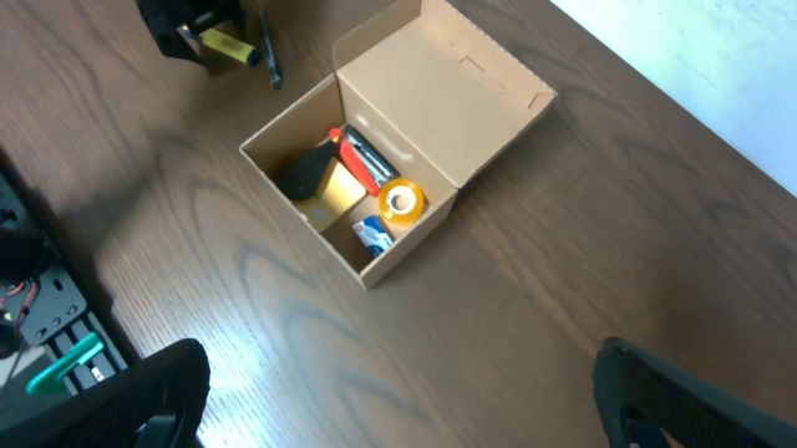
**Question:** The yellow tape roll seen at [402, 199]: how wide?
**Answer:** About 0.054 m, judging by the image.

